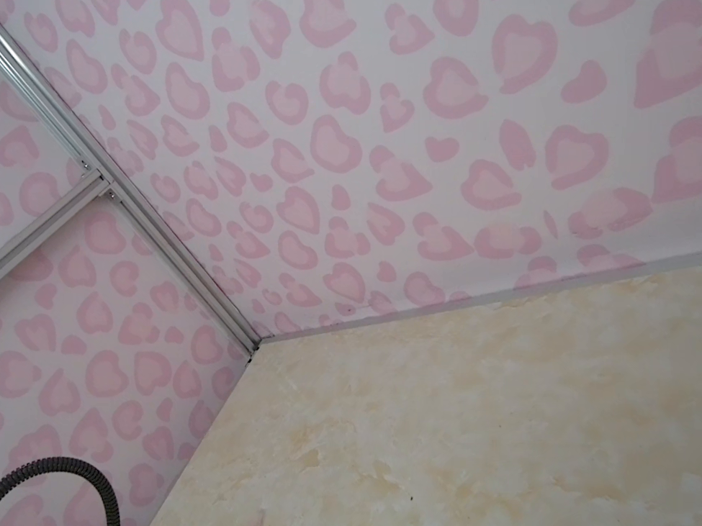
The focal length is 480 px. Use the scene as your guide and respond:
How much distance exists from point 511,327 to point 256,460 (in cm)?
36.8

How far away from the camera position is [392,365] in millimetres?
631

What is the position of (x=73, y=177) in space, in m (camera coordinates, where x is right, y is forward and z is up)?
(-0.463, 0.770, 0.133)

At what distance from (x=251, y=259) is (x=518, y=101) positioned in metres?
0.48

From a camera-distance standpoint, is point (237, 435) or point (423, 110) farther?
point (237, 435)

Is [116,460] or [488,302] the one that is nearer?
[488,302]

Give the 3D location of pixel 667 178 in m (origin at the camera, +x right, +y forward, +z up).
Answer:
(0.295, 0.498, 0.072)

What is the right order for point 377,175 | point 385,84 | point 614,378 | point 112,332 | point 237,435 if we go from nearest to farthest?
point 614,378 → point 385,84 → point 377,175 → point 237,435 → point 112,332

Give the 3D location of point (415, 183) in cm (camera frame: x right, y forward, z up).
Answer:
(7.4, 60.7, 8.8)

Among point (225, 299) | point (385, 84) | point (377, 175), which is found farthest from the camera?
point (225, 299)

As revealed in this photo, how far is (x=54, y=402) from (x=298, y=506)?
0.42 m

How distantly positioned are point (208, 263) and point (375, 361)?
0.39m

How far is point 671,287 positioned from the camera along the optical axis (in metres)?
0.49

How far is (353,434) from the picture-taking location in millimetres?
574

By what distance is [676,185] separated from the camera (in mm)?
499

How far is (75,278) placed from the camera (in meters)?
0.74

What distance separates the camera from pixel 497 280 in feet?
2.11

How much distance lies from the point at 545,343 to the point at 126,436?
0.65 meters

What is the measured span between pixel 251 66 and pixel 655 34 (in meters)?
0.41

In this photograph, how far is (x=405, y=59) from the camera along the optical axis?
0.52m

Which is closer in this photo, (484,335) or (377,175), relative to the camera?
(484,335)

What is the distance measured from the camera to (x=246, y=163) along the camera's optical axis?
693 mm

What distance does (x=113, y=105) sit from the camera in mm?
725
